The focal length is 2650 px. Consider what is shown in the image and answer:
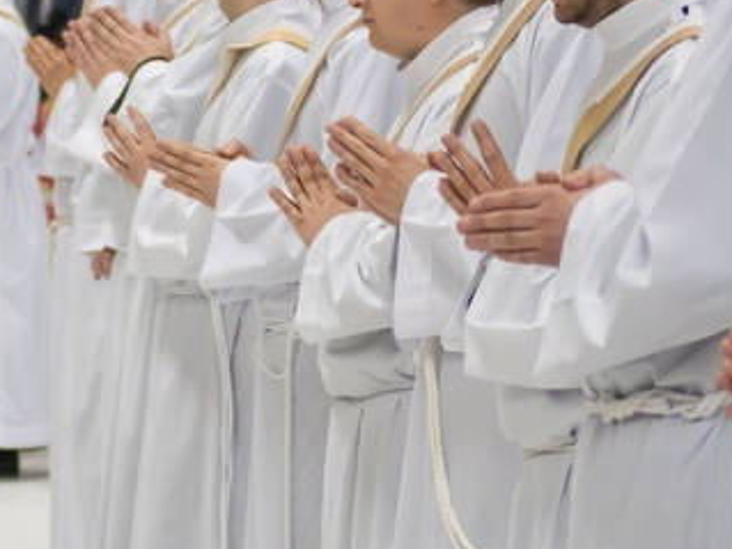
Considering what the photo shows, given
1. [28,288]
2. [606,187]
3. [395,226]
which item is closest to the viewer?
[606,187]

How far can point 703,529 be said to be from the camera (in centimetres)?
354

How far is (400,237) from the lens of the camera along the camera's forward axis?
4.24m

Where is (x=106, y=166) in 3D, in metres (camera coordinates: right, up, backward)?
(-0.65, 0.27, -6.62)

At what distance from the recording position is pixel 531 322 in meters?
3.66

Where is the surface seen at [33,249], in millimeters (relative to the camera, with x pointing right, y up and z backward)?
(-1268, 95, -10056)

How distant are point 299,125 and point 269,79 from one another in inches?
11.8

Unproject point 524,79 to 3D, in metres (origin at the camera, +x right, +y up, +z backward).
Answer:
(0.25, 0.31, -4.22)

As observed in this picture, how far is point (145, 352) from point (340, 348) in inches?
57.5

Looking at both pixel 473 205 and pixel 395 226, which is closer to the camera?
pixel 473 205

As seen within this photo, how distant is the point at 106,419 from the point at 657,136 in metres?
3.62

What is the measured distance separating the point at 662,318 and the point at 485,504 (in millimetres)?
786

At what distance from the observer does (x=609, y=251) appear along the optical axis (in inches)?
137

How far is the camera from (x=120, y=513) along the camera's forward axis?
6036mm

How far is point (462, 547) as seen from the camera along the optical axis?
411 centimetres

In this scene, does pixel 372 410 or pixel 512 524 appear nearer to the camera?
pixel 512 524

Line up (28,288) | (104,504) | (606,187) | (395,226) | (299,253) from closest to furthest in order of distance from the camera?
(606,187) < (395,226) < (299,253) < (104,504) < (28,288)

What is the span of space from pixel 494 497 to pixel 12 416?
19.5 ft

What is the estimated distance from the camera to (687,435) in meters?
3.55

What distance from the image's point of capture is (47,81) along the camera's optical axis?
7.83 metres

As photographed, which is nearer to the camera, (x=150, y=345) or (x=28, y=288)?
(x=150, y=345)

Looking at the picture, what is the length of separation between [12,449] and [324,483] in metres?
5.12

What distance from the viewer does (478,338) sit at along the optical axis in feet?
12.2
